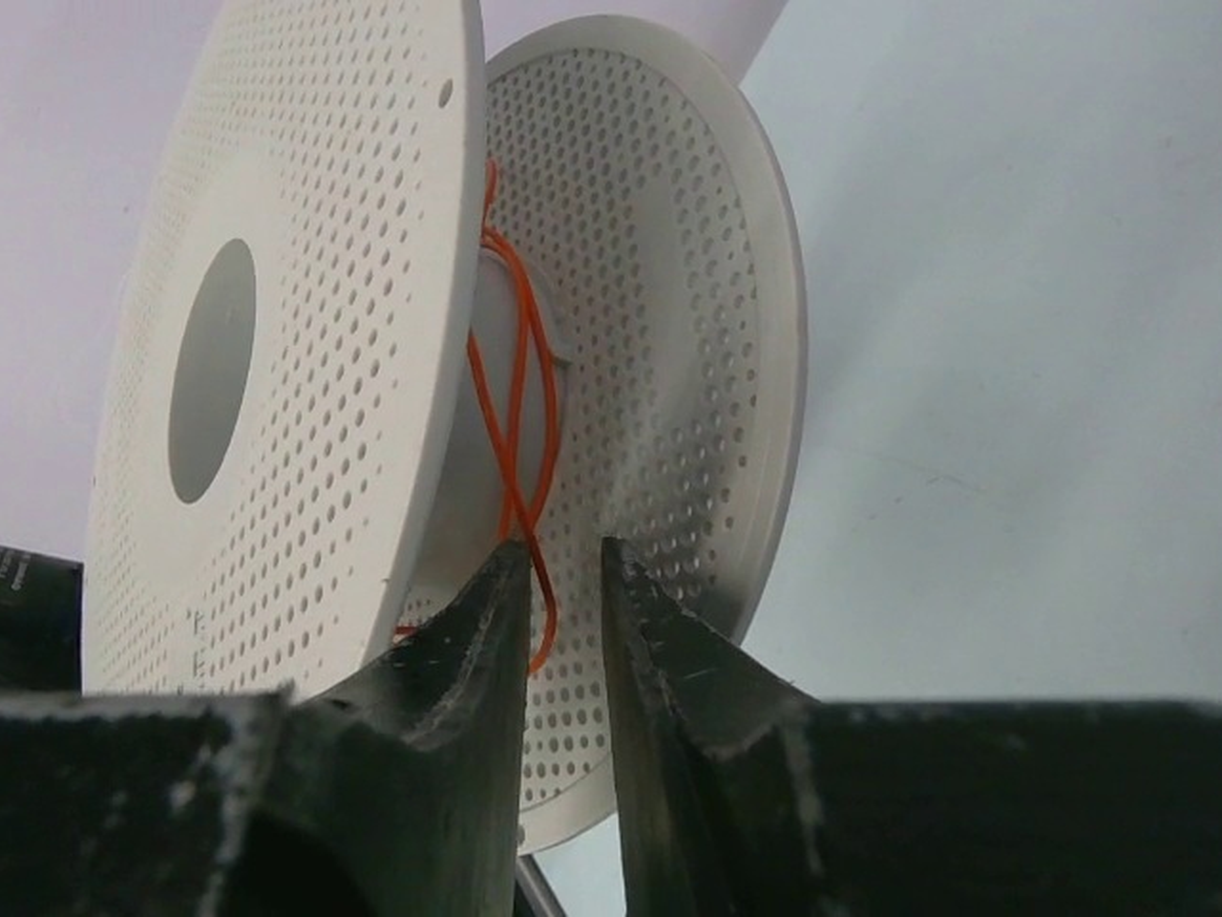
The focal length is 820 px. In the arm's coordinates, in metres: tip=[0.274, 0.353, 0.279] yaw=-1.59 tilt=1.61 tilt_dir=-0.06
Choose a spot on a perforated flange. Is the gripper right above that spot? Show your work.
Perforated flange: at (266, 472)
Where the gripper would land: (1153, 856)
Gap right in the picture ≈ -0.020 m
Gap up in the picture ≈ 0.004 m
Picture right, in the arm's axes = (cos(yaw), sin(yaw)) = (cos(-1.59), sin(-1.59)) = (-0.019, -1.000)
Picture up, in the arm's axes = (-sin(yaw), cos(yaw)) = (1.000, -0.019)
Move = gap right * picture right + gap up * picture up = -0.020 * (-0.019, -1.000) + 0.004 * (1.000, -0.019) = (0.004, 0.020) m
Goal = tip + move = (0.274, 0.353) + (0.004, 0.020) = (0.278, 0.373) m
Length of the move = sqrt(0.004^2 + 0.020^2) = 0.02040 m
Lined up (within 0.02 m)? 0.02040 >= 0.02, so no
